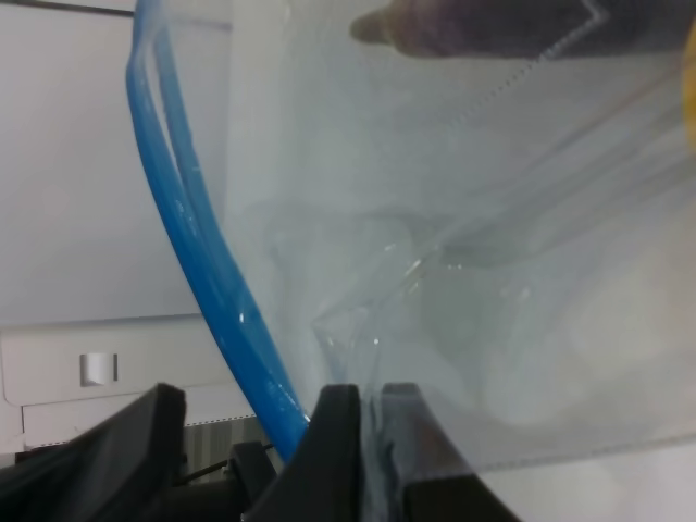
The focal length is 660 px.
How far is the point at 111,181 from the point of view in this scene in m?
0.869

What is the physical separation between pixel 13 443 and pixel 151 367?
1.011ft

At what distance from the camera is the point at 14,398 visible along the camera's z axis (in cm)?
135.0

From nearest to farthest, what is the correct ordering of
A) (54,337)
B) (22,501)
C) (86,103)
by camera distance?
(22,501) → (86,103) → (54,337)

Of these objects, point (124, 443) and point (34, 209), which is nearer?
point (124, 443)

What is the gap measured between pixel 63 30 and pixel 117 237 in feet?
0.887

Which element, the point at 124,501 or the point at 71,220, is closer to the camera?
the point at 124,501

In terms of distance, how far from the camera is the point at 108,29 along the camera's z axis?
0.790 meters

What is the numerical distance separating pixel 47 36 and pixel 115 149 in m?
0.150

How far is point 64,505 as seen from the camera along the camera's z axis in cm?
7.8

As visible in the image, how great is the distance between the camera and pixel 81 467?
85mm

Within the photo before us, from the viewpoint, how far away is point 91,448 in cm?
8.9

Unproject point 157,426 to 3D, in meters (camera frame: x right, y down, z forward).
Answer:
(-0.031, 0.026, 0.106)

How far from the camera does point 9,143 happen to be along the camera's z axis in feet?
2.672

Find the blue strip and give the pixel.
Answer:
(191, 228)

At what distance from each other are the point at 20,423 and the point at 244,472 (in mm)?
979

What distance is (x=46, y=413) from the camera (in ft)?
4.540

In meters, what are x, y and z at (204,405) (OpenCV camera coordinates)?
(-0.330, 0.324, 1.510)
